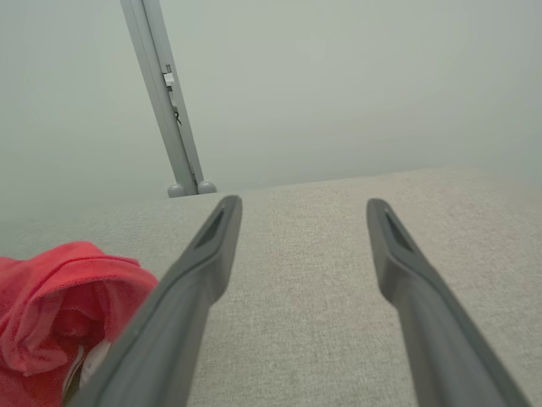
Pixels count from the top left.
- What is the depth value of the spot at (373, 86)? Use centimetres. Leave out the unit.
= 62.3
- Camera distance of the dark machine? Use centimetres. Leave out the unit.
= not in frame
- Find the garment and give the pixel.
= (23, 324)
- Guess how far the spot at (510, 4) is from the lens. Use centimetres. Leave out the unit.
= 52.2
